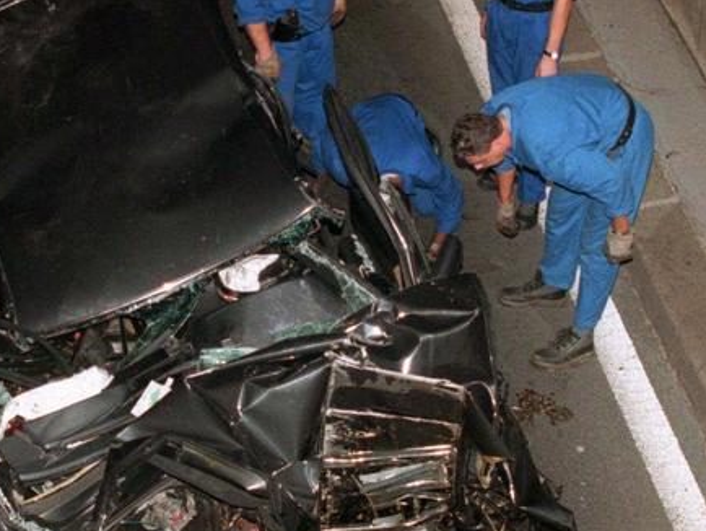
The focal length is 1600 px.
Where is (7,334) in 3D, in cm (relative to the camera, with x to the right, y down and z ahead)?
(-132, 26, 609)

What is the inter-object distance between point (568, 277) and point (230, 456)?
2528 mm

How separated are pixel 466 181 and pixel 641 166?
154 cm

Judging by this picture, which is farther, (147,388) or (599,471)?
(599,471)

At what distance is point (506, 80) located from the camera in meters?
8.30

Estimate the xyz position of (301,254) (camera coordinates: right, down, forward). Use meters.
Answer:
(-0.20, -0.04, 6.37)

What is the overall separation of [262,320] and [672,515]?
2079mm

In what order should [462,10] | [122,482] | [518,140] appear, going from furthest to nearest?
[462,10], [518,140], [122,482]

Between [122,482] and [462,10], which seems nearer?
[122,482]

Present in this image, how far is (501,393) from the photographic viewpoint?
5990 mm

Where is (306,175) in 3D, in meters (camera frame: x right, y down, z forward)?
(-0.19, -0.37, 6.57)

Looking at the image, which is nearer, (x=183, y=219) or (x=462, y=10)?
(x=183, y=219)

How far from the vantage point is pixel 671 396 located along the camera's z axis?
744cm

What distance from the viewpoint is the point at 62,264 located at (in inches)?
237

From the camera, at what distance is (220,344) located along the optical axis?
6128 mm

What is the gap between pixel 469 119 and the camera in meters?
6.71

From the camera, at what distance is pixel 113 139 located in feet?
20.7

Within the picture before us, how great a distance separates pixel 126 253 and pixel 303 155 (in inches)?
54.7

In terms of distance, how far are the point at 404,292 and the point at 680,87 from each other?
3.23 metres

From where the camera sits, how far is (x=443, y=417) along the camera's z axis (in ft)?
18.8

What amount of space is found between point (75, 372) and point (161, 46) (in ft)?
4.61

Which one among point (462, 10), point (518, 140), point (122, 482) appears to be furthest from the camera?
point (462, 10)

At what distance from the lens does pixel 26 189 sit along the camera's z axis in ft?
20.3
